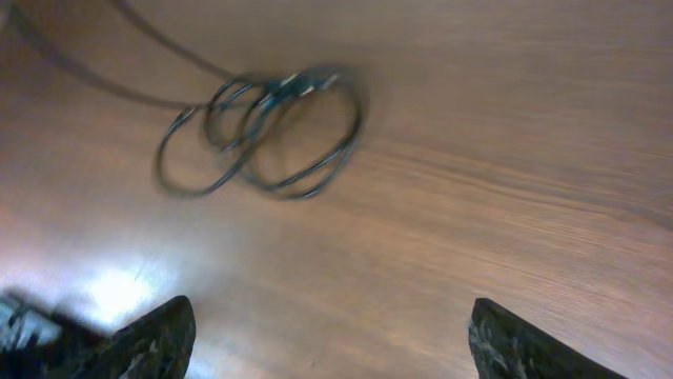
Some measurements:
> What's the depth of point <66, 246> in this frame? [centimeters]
About 53.0cm
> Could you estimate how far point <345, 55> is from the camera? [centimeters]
About 46.0cm
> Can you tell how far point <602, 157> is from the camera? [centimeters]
About 33.7cm
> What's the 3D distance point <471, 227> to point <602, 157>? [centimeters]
About 14.4cm
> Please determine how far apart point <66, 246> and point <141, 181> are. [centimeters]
About 16.4cm
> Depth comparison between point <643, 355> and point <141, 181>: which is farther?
Point <141, 181>
